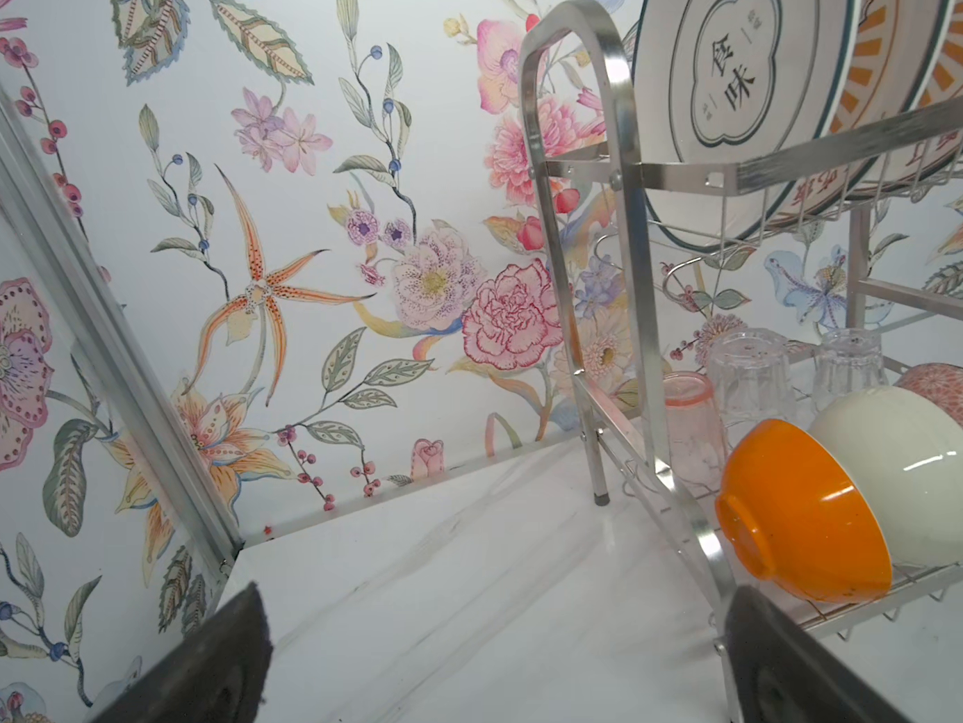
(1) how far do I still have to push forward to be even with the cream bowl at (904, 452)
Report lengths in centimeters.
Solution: around 16.7 cm
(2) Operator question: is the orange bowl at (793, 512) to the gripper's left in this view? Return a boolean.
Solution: false
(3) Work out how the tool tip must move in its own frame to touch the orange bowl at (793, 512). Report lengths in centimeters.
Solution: right by 18.2 cm, down by 12.2 cm and forward by 14.8 cm
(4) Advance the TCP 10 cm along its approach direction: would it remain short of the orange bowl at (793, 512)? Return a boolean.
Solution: true
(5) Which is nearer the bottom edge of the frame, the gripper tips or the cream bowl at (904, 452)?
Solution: the gripper tips
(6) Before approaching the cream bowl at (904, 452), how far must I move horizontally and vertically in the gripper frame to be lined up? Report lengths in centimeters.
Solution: right by 25.5 cm and down by 9.5 cm
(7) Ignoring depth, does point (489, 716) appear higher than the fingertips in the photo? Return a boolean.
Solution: false
